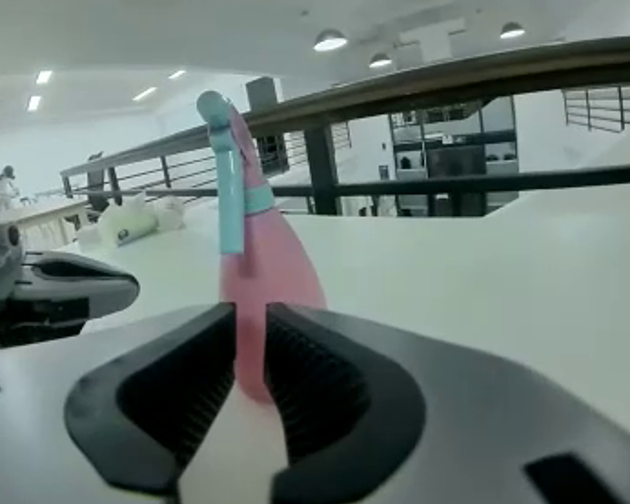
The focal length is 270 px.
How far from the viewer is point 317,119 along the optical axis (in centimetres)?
60.6

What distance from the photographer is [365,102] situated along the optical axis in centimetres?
53.8

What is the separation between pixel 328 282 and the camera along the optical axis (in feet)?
1.210

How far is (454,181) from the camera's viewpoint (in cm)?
57.6

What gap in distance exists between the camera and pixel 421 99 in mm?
492

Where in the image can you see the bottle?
(254, 262)

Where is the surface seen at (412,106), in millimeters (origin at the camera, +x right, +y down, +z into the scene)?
(213, -282, 514)

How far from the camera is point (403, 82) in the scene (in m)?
0.483

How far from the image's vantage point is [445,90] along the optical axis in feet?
1.510

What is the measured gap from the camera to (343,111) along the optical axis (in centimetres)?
57.5
